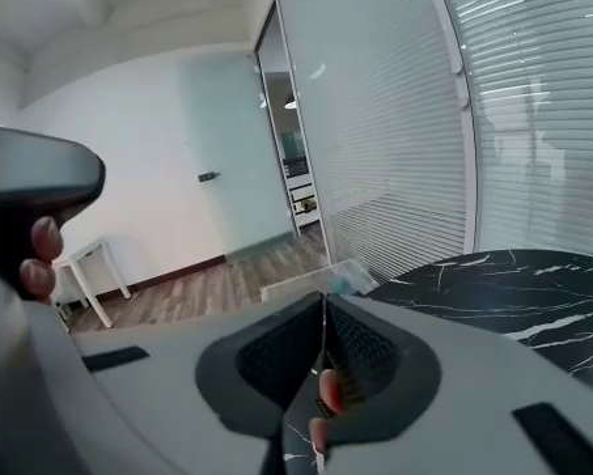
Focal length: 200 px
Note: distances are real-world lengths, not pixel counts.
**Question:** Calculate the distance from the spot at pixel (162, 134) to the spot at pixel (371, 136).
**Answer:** Measured point to point, the spot at pixel (162, 134) and the spot at pixel (371, 136) are 204.5 centimeters apart.

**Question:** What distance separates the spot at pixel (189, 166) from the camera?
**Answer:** Along the camera's viewing axis, the spot at pixel (189, 166) is 188.1 centimeters out.

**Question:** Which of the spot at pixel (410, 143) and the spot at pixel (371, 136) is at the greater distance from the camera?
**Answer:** Given the spot at pixel (410, 143) and the spot at pixel (371, 136), the farther one from the lens is the spot at pixel (371, 136).

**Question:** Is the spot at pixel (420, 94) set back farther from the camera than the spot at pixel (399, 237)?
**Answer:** no

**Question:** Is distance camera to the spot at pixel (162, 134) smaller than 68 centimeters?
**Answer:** no

